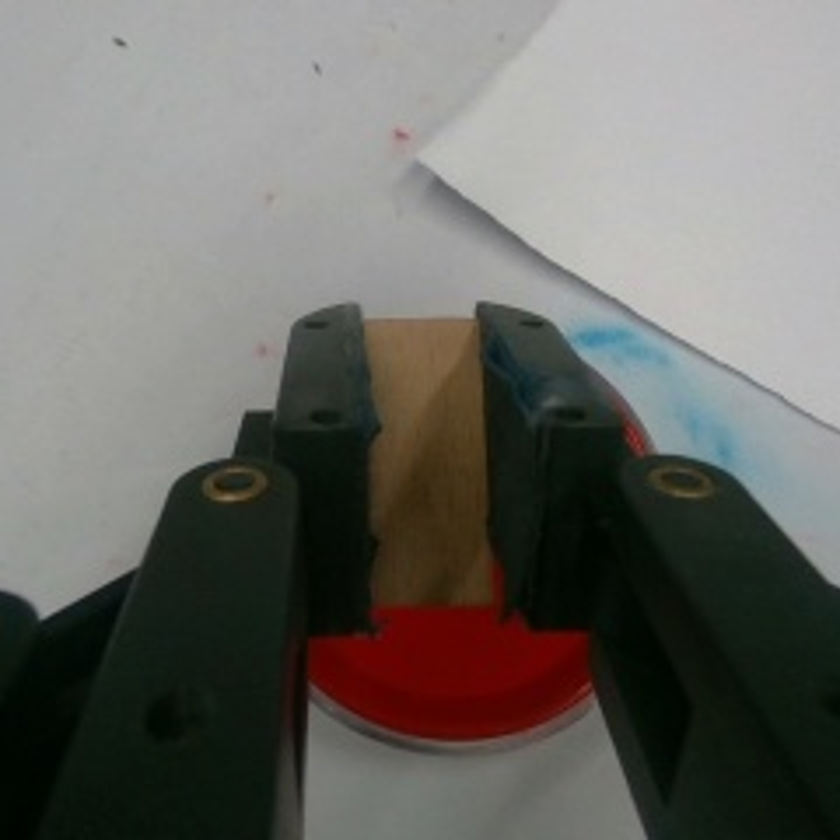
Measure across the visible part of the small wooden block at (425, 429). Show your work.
Real size ≈ 3.7 cm
Edges: (421, 322), (434, 602)
Apparent size = √((434 − 421)² + (602 − 322)²) = 280 px
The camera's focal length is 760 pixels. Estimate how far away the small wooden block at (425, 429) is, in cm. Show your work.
Distance = focal length × real size ÷ apparent size = 760 × 3.7 ÷ 280 = 10.0 cm
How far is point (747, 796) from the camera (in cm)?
5.3
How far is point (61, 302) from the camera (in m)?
0.168
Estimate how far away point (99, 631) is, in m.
0.072
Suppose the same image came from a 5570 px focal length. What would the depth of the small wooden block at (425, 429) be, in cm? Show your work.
Distance = focal length × real size ÷ apparent size = 5570 × 3.7 ÷ 280 = 73.6 cm
